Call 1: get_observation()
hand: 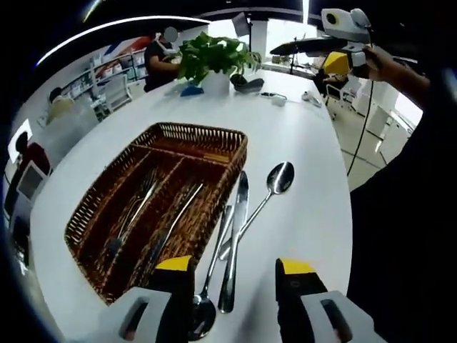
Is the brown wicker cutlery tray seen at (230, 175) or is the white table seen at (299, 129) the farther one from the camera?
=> Between the brown wicker cutlery tray seen at (230, 175) and the white table seen at (299, 129), the more distant from the lens is the white table.
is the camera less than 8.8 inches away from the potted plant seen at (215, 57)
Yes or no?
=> No.
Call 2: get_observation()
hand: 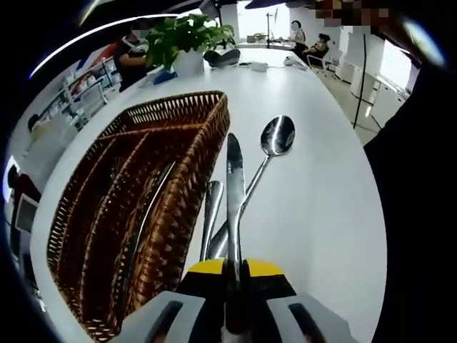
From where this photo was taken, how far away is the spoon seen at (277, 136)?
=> The camera is separated from the spoon seen at (277, 136) by 7.1 inches.
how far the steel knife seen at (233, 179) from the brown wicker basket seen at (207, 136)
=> The direct distance between the steel knife seen at (233, 179) and the brown wicker basket seen at (207, 136) works out to 2.1 inches.
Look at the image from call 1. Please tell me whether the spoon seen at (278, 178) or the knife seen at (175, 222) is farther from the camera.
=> Of the spoon seen at (278, 178) and the knife seen at (175, 222), the more distant from the viewpoint is the spoon.
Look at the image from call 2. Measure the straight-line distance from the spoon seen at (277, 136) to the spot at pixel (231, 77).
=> In the real scene, the spoon seen at (277, 136) and the spot at pixel (231, 77) are separated by 14.0 inches, point to point.
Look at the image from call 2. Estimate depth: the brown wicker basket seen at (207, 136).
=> Looking through the camera, the brown wicker basket seen at (207, 136) is about 5.8 inches away.
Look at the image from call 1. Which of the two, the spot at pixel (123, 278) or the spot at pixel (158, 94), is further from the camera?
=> Of the spot at pixel (123, 278) and the spot at pixel (158, 94), the one sitting further away is the spot at pixel (158, 94).
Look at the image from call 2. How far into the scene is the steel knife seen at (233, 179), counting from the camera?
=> Along the camera's viewing axis, the steel knife seen at (233, 179) is 6.4 inches out.
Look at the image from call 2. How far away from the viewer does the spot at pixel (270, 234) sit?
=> Seen from the camera, the spot at pixel (270, 234) lies at a depth of 5.2 inches.
